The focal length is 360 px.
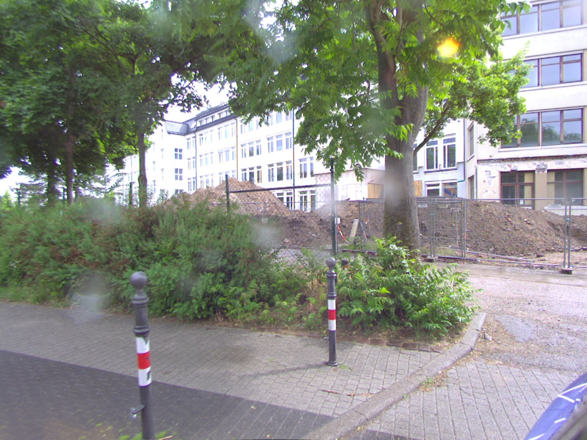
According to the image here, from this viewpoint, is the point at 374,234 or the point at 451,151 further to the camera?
the point at 451,151

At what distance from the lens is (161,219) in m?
6.15

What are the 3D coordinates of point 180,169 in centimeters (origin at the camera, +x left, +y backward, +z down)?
(2326, -7363, -1001)

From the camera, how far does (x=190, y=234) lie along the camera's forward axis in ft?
17.4

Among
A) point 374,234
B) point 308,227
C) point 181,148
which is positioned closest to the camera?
point 374,234

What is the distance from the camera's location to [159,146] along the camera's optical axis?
2807 inches

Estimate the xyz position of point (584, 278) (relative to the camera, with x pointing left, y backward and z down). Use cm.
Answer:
(-701, -914, 137)

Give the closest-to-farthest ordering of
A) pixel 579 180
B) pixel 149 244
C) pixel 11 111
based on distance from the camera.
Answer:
pixel 149 244
pixel 11 111
pixel 579 180

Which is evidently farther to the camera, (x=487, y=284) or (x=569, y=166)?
(x=569, y=166)

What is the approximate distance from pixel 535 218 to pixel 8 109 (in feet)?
67.4

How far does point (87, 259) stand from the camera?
18.6 ft

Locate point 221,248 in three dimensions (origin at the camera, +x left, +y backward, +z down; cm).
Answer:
(110, -546, 41)

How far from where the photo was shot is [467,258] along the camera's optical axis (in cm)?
1208

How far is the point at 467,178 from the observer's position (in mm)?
33779

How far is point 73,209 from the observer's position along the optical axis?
21.9ft

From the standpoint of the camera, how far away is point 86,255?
602 centimetres

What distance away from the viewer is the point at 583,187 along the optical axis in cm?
2763

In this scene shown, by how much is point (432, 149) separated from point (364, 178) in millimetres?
34913

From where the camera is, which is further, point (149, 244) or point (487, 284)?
point (487, 284)

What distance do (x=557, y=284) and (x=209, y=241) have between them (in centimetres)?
778

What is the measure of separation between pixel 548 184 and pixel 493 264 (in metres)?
20.0

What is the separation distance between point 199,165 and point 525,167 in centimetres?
5406

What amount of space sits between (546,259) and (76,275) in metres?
13.4
